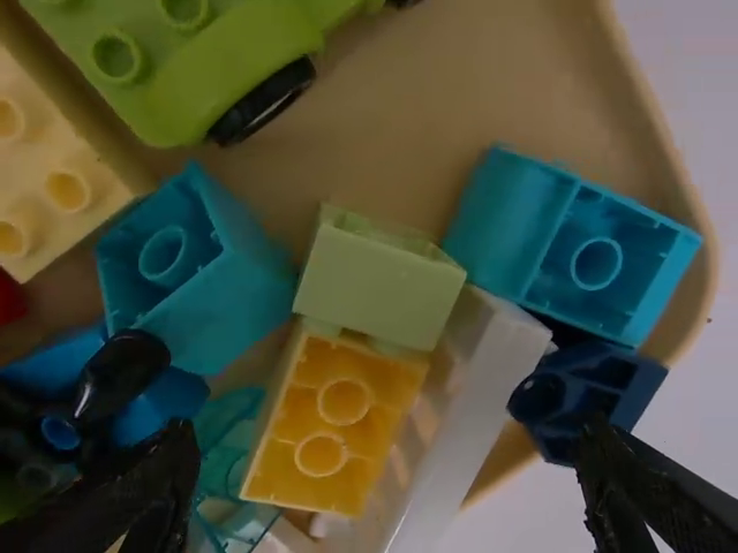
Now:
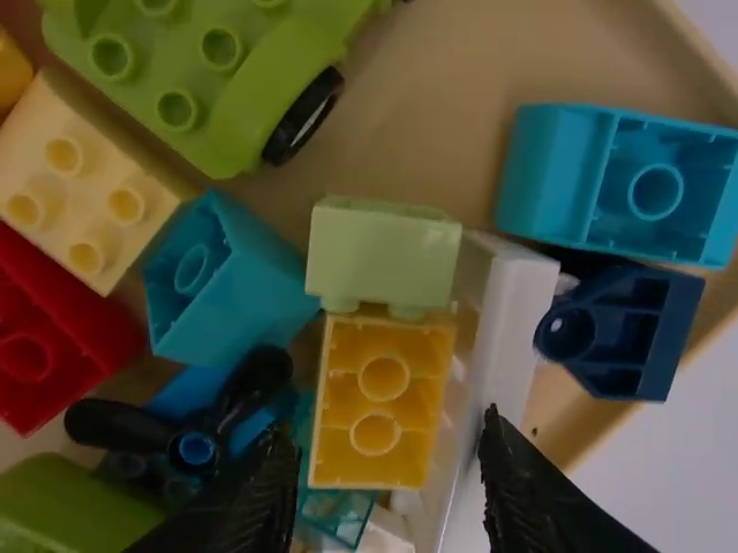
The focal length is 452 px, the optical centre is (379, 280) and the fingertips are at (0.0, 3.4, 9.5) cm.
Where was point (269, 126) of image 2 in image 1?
[224, 103]
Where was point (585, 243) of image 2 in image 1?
[523, 299]
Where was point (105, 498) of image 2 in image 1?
out of view
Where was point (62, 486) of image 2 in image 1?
out of view
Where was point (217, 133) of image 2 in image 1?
[161, 95]
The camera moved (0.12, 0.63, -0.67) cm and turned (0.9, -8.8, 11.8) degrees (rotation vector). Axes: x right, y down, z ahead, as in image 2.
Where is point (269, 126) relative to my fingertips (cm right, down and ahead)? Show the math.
Match in image 1: (224, 103)
Lens distortion: small
Corrected for the turn = (224, 103) rotated by (-0.9, 8.8, -11.8) degrees = (268, 145)
Disparity in y = 145 − 126 = 19 px
Pixels from centre = 145 − 280 = -135 px
Depth = (focal length × move down − pixels from centre × move ahead) / disparity = (452 × 0.63 − (-135) × (-0.67)) / 19 = (284.76 − 90.45) / 19 = 194.31 / 19 = 10.2 cm
Right of the camera = (x − centre x) × depth / focal length = (269 − 379) × 10.2 / 452 = -2.5 cm
Down from the camera = (y − centre y) × depth / focal length = (126 − 280) × 10.2 / 452 = -3.5 cm
Offset = (right, down, depth) − fingertips = (-2.5, -3.5, 10.2) − (0.0, 3.4, 9.5) = (-2.5, -6.9, 0.7) cm
Between the fingers? no
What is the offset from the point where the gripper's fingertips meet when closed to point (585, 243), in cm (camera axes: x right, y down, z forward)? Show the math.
Match in image 1: (523, 299)
Lens distortion: small
Corrected for the turn = (523, 299) rotated by (-0.9, 8.8, -11.8) degrees = (605, 268)
Disparity in y = 268 − 243 = 25 px
Pixels from centre = 268 − 280 = -12 px
Depth = (focal length × move down − pixels from centre × move ahead) / disparity = (452 × 0.63 − (-12) × (-0.67)) / 25 = (284.76 − 8.04) / 25 = 276.72 / 25 = 11.1 cm
Right of the camera = (x − centre x) × depth / focal length = (585 − 379) × 11.1 / 452 = 5.1 cm
Down from the camera = (y − centre y) × depth / focal length = (243 − 280) × 11.1 / 452 = -0.9 cm
Offset = (right, down, depth) − fingertips = (5.1, -0.9, 11.1) − (0.0, 3.4, 9.5) = (5.1, -4.3, 1.6) cm
Between the fingers? no
